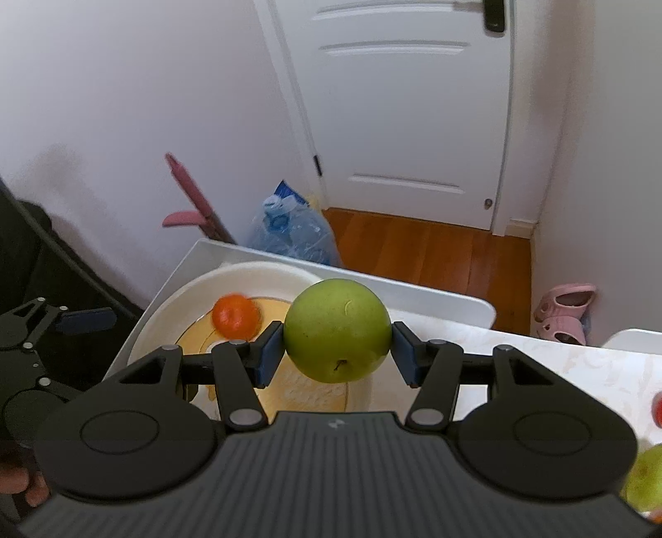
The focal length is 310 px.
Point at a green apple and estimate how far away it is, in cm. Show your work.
Position in the image: (337, 330)
Endpoints: (283, 331), (391, 331)
Size in pixels = 391 - 283 = 108 px
Real size: about 4.5 cm
Depth = focal length * real size / size in pixels = 310 * 4.5 / 108 = 12.9 cm
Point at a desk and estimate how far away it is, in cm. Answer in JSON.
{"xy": [559, 364], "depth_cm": 17.6}
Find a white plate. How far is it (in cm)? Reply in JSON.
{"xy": [166, 314], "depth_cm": 23.9}
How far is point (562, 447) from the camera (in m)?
0.038
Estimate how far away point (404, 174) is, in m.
1.182
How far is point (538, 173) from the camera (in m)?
0.909
